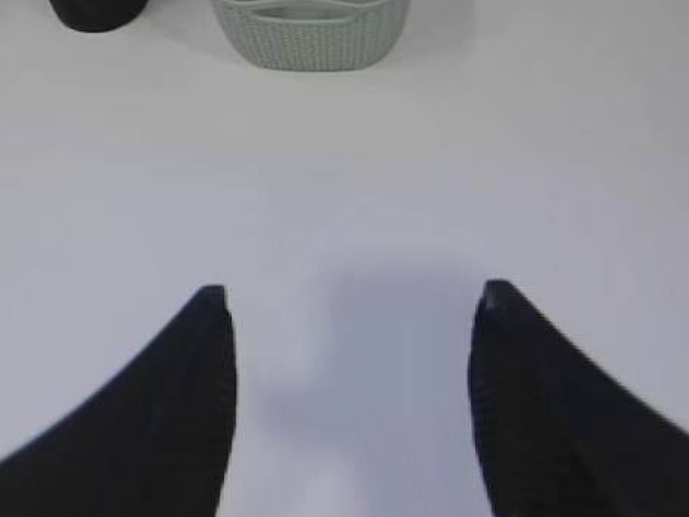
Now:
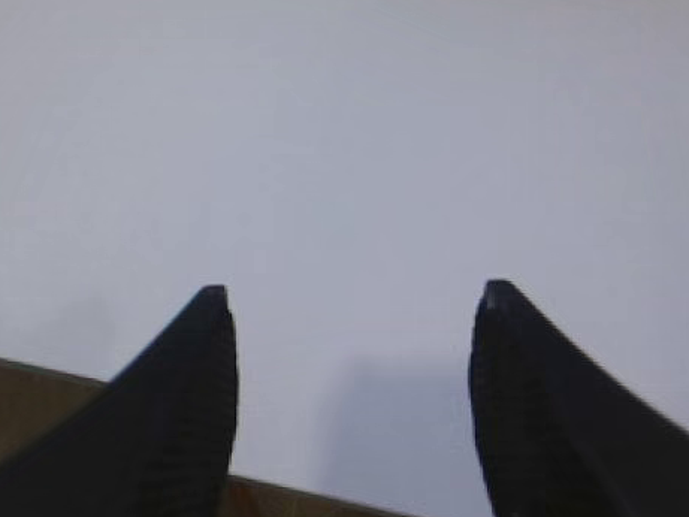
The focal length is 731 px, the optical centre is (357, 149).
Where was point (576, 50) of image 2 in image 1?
[431, 228]
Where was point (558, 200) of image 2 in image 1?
[427, 377]
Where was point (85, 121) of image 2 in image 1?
[20, 360]
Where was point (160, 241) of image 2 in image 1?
hidden
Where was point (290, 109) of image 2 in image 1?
hidden
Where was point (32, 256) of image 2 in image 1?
out of view
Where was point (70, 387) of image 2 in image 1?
out of view
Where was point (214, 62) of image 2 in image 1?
[127, 281]
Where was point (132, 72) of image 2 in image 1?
[55, 303]
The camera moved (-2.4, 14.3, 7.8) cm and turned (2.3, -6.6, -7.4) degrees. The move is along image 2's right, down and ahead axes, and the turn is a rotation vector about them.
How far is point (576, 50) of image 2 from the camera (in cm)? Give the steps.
Same point in image 1: (431, 228)
Lens distortion: small
Without the rotation = (431, 228) rotated by (-2.3, 6.6, 7.4) degrees = (505, 274)
Parallax in y = 274 − 50 = 224 px
Pixels from centre = 274 − 149 = 125 px
Depth = (focal length × move down − pixels from centre × move ahead) ÷ parallax = (731 × 14.3 − 125 × 7.8) ÷ 224 = (10453.3 − 975) ÷ 224 = 9478.3 ÷ 224 = 42.3 cm
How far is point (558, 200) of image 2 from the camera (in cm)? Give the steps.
Same point in image 1: (427, 377)
Lens distortion: small
Without the rotation = (427, 377) rotated by (-2.3, 6.6, 7.4) degrees = (482, 426)
Parallax in y = 426 − 200 = 226 px
Pixels from centre = 426 − 149 = 277 px
Depth = (focal length × move down − pixels from centre × move ahead) ÷ parallax = (731 × 14.3 − 277 × 7.8) ÷ 226 = (10453.3 − 2160.6) ÷ 226 = 8292.7 ÷ 226 = 36.7 cm
